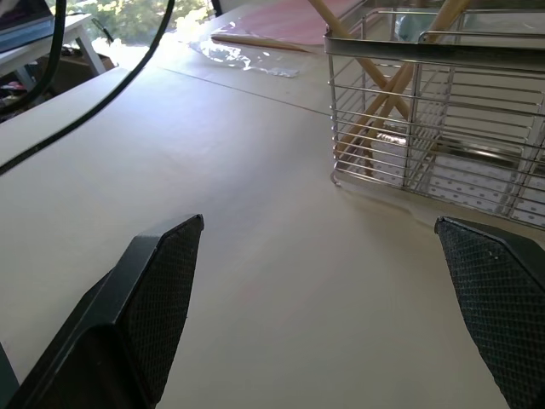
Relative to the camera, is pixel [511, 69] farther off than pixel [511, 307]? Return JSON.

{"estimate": true}

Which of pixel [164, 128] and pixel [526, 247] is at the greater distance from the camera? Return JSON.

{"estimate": "pixel [164, 128]"}

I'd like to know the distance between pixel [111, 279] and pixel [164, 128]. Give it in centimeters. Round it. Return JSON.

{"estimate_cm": 43}

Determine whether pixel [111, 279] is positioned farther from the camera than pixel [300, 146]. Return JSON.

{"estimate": false}

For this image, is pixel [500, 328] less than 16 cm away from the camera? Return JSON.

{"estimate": true}

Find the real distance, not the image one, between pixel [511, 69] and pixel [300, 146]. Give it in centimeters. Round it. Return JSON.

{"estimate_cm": 22}

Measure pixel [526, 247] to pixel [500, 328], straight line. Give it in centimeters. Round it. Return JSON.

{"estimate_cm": 2}

